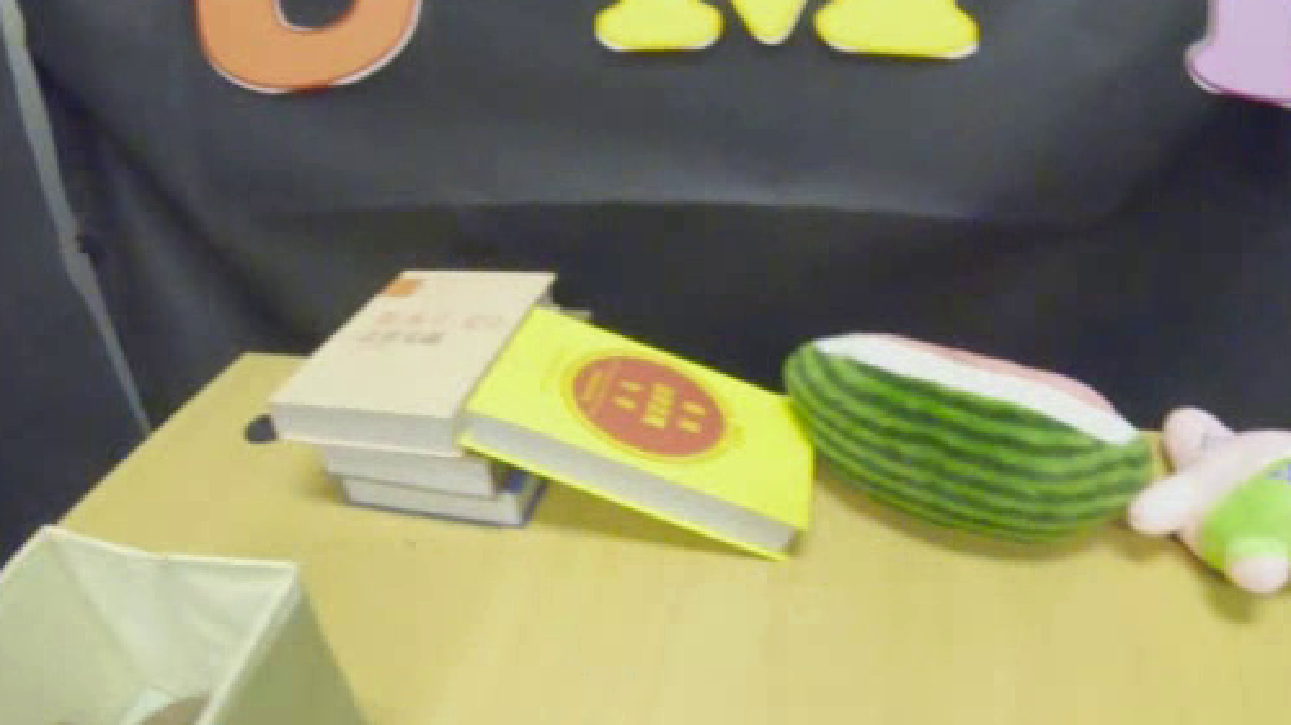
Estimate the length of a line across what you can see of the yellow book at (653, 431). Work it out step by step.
Physical span ≈ 28.1 cm
Edges: (488, 369), (809, 490)
Span in pixels = √((809 - 488)² + (490 - 369)²) = 343 px
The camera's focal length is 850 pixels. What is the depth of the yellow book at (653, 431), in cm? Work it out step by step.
Distance = focal length · physical span / span in pixels = 850 · 28.1 / 343 = 69.6 cm
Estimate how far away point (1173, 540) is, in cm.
63.1
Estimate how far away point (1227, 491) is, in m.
0.543
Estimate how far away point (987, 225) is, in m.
0.796
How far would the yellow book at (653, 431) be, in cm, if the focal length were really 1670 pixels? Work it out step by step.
Distance = focal length · physical span / span in pixels = 1670 · 28.1 / 343 = 136.8 cm
